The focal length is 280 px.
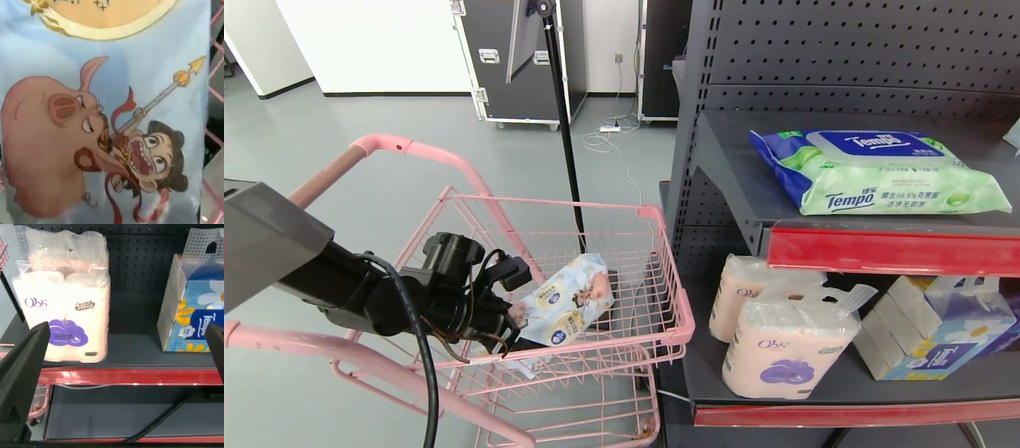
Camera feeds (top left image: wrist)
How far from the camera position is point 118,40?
8.2 cm

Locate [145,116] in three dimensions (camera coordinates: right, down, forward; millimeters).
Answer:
(10, 2, 85)

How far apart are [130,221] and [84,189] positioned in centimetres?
1.8

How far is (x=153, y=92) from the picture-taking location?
0.276 feet

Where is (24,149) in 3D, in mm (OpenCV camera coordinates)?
(-27, 11, 83)

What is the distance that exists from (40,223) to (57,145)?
0.026 meters

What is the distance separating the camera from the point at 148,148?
0.087 m

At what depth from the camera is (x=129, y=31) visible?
0.266 feet

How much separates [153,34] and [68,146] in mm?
41

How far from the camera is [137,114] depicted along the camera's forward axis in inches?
3.34

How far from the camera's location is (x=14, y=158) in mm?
83

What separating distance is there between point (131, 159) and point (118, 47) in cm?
3.4

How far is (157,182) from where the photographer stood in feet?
0.288

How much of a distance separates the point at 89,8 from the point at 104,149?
0.137 feet

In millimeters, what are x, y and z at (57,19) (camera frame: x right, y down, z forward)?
(-16, -27, 80)

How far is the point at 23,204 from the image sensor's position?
0.281ft

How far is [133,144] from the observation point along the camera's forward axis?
0.283ft
